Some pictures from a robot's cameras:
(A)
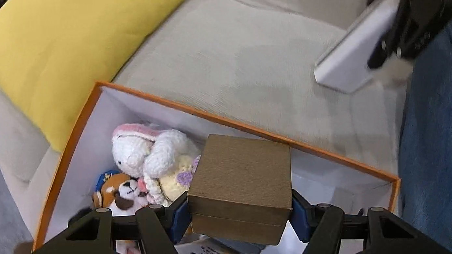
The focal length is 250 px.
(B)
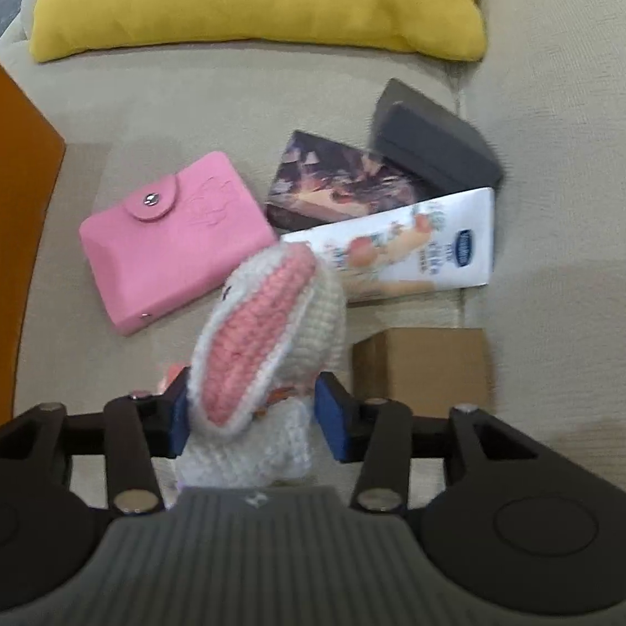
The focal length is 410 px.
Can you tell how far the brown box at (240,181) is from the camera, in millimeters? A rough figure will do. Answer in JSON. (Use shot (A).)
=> {"result_mm": 133}
